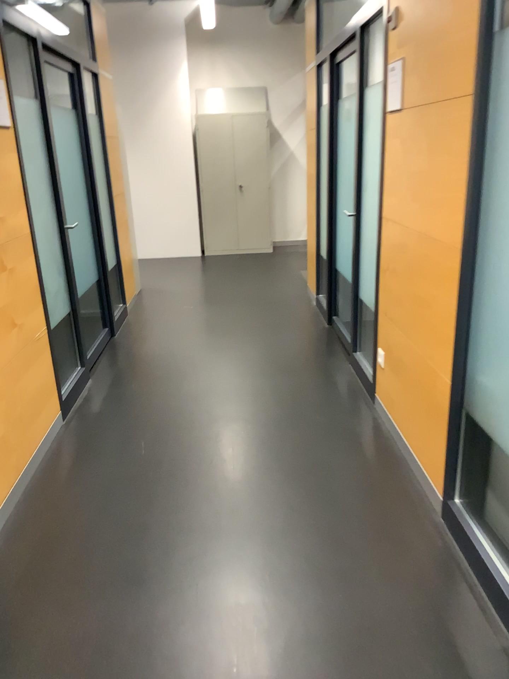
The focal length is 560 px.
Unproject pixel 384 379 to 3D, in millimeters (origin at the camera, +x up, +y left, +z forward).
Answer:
(-254, -704, 3018)

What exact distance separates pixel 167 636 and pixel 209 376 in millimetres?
2103

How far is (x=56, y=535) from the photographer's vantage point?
7.35 ft

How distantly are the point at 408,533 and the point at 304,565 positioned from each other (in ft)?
1.46

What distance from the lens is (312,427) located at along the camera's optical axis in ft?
10.0

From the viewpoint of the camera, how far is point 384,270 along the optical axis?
2.92 metres

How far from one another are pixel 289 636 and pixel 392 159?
6.73 feet

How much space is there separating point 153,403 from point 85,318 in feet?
3.12

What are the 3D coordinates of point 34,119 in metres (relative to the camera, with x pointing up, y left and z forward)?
(1.11, 1.14, 2.93)

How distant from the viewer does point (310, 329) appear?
4.64 m

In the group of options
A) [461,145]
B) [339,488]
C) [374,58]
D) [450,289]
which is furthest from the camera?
[374,58]

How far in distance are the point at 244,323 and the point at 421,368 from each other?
8.30 ft

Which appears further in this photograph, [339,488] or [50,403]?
[50,403]

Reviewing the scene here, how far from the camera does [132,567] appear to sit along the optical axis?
2.05 meters

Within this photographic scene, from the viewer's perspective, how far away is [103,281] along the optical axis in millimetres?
4500

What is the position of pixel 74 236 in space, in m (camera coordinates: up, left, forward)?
(0.62, 1.16, 3.63)

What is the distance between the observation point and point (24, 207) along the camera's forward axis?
8.91 feet

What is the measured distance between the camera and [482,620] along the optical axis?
1.77 meters

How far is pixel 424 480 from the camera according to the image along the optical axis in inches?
96.0

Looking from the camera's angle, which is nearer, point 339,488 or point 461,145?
point 461,145

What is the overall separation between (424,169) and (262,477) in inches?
59.4

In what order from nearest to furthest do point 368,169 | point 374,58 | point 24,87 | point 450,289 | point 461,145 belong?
point 461,145
point 450,289
point 24,87
point 374,58
point 368,169
